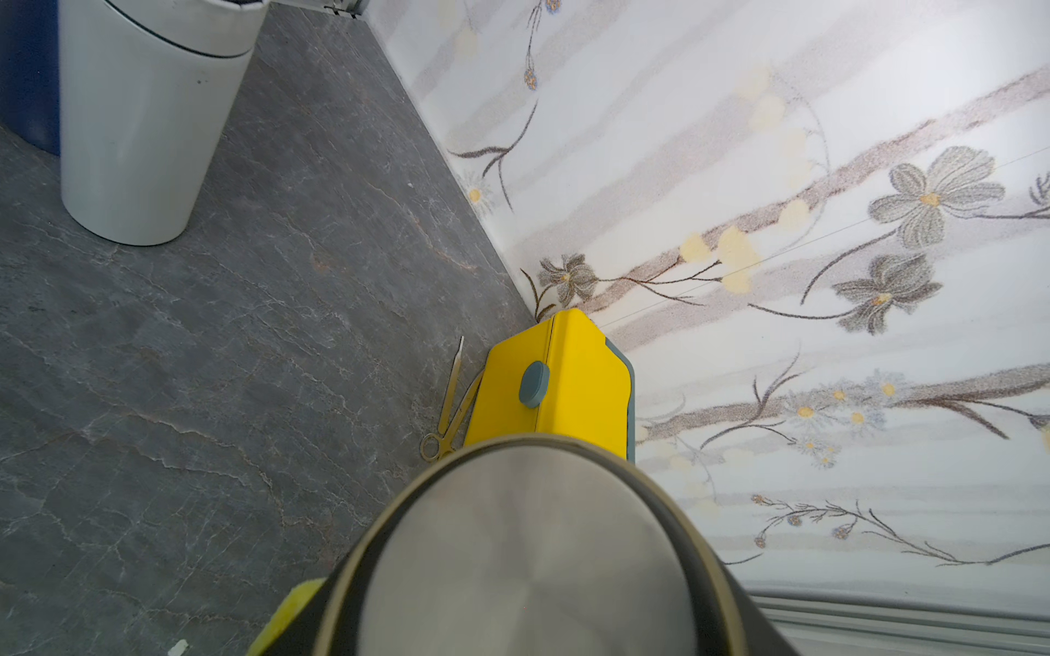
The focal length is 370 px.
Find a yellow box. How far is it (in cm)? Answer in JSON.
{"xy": [577, 384], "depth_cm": 38.4}
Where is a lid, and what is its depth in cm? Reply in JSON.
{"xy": [213, 28], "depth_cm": 15.4}
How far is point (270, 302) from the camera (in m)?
0.316
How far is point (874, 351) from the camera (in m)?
0.463
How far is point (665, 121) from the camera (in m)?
0.449
